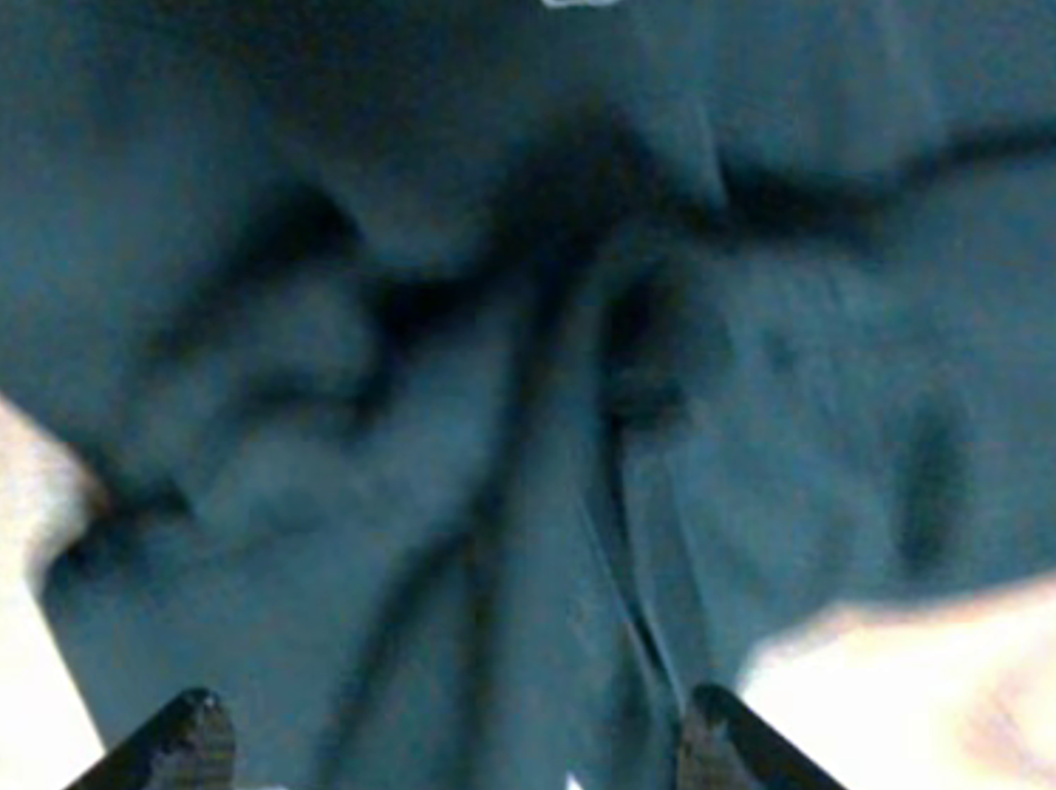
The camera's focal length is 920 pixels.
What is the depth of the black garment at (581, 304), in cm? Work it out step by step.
Physical size: about 18.3 cm
Edges: (581, 9), (581, 782)
Size in pixels = 782 - 9 = 773 px
Distance from the camera = focal length * physical size / size in pixels = 920 * 18.3 / 773 = 21.8 cm
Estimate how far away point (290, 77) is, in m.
0.206
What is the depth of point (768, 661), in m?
0.237
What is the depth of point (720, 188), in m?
0.218
